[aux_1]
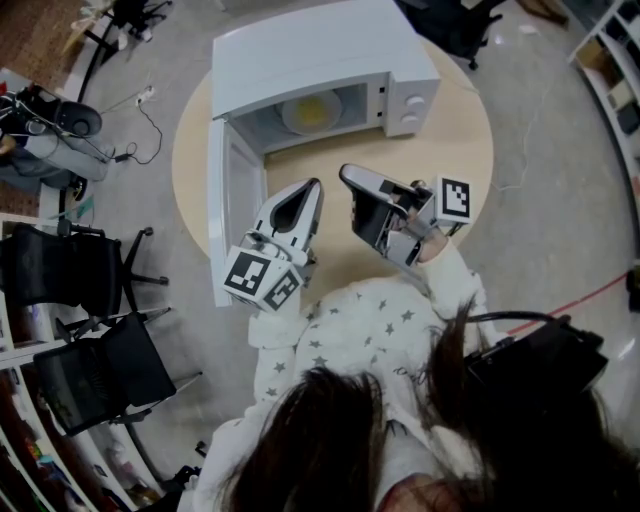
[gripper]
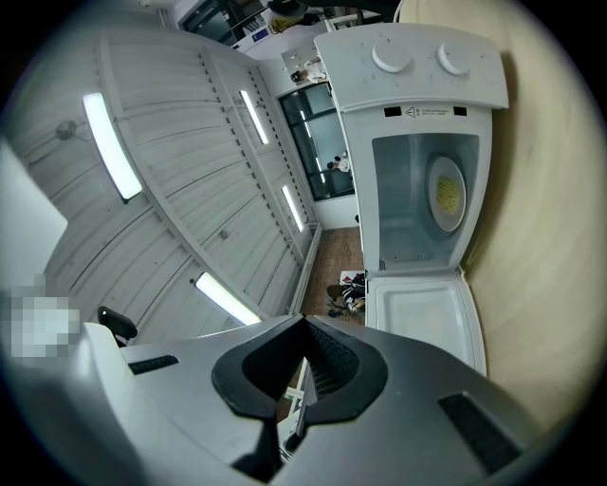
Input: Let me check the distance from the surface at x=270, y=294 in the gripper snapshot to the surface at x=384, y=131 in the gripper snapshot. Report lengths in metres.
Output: 2.99
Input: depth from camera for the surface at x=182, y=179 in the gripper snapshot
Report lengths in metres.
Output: 1.40
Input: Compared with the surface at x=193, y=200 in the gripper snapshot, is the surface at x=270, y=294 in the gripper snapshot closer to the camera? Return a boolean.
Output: False
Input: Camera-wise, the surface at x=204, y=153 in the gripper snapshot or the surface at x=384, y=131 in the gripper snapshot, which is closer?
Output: surface at x=384, y=131 in the gripper snapshot
